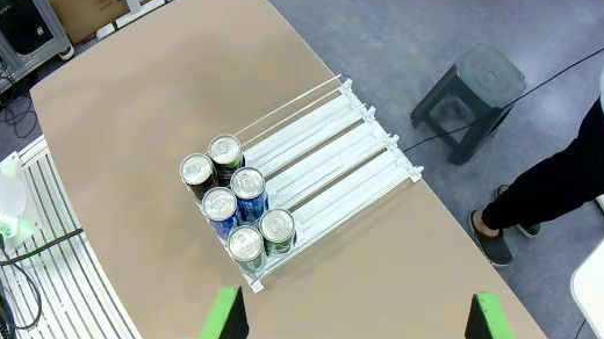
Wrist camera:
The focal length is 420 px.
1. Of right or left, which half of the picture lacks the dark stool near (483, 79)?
left
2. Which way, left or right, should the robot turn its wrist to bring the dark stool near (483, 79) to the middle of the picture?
right
